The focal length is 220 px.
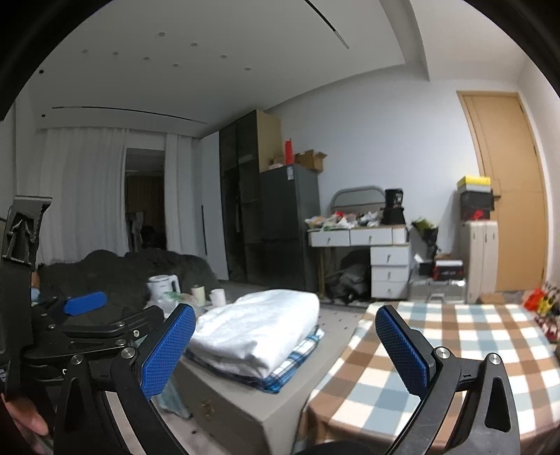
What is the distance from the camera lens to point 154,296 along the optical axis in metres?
1.017

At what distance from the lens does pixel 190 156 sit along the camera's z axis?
9.408 feet

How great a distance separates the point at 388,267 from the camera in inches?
63.77

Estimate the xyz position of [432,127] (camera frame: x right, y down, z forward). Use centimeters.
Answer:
(152.2, -116.1, 160.1)

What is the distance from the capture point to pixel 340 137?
218.9 cm

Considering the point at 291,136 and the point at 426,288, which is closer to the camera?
the point at 426,288

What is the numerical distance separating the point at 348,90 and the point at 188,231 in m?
2.806

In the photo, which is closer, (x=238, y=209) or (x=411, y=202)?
(x=411, y=202)

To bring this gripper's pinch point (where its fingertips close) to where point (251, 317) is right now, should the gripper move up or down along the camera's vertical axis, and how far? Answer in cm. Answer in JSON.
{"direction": "down", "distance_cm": 12.8}

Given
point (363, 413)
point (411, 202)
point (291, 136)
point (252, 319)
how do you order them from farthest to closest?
1. point (291, 136)
2. point (411, 202)
3. point (252, 319)
4. point (363, 413)

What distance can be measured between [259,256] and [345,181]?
125.2 centimetres

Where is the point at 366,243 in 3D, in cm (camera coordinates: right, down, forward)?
(68.6, 2.3, 170.8)

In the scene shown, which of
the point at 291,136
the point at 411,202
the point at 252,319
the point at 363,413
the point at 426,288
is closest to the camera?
the point at 363,413

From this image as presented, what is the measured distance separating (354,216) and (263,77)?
1.821 metres

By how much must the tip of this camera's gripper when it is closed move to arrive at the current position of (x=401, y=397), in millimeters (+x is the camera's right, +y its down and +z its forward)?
(231, 276, 166)

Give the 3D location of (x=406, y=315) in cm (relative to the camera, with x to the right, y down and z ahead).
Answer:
(42.8, 26.5, 64.1)

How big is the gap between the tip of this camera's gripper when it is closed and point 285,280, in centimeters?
209.0

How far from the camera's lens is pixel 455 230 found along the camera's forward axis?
160.7 cm

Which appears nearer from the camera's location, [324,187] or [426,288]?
[426,288]

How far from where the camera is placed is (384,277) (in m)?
1.647

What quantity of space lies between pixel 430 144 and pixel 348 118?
97.2 centimetres

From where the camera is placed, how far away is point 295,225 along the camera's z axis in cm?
206.1

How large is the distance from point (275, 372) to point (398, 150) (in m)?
2.251

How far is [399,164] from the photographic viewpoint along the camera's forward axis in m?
1.873

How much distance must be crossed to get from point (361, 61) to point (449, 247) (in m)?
2.188

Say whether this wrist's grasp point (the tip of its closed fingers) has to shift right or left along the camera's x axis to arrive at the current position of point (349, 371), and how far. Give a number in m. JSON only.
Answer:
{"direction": "right", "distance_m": 0.148}

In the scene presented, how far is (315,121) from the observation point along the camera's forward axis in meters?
2.329
